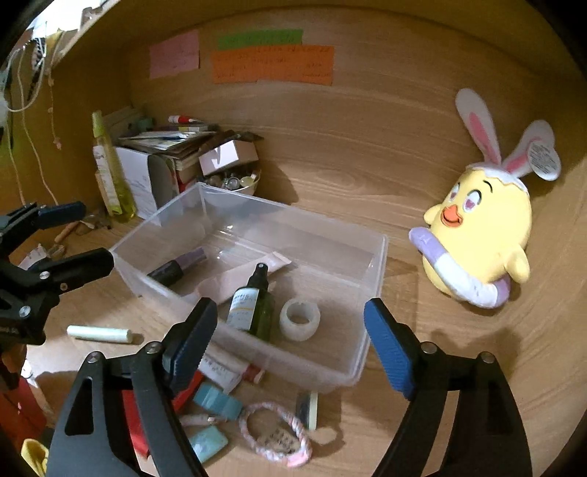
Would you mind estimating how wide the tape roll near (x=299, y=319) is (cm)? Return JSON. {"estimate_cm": 3.8}
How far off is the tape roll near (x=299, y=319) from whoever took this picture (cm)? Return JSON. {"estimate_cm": 21.7}
